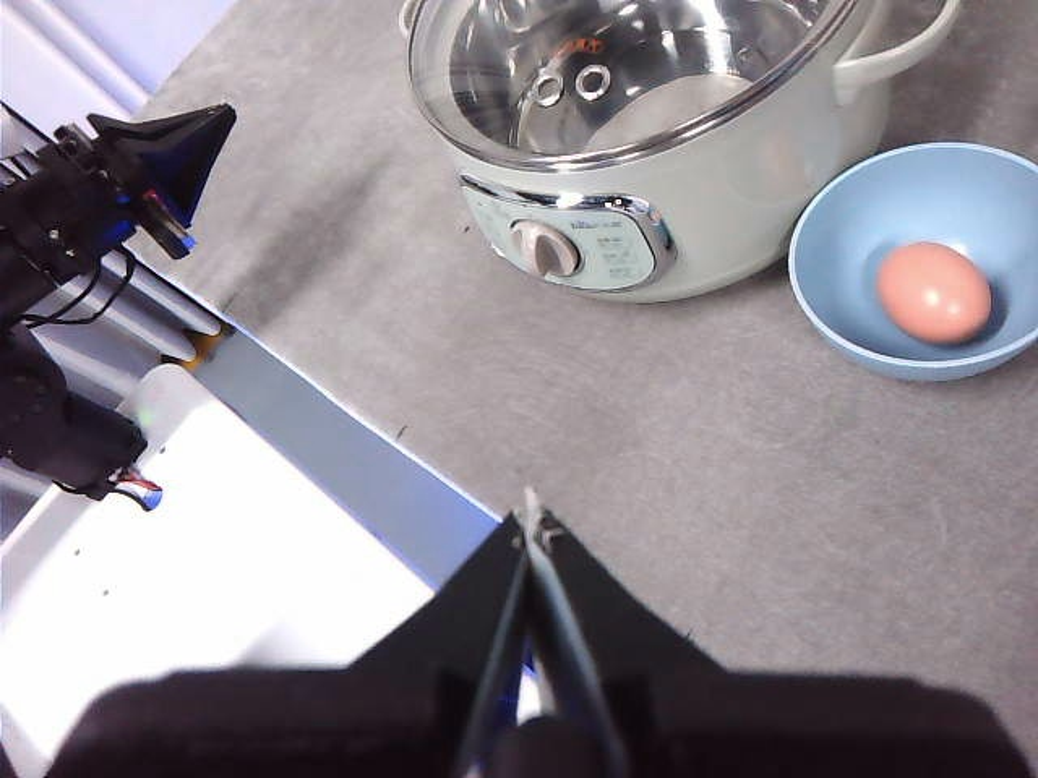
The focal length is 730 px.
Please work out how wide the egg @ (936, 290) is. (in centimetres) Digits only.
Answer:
5.8
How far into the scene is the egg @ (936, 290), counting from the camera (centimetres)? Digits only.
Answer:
34.1
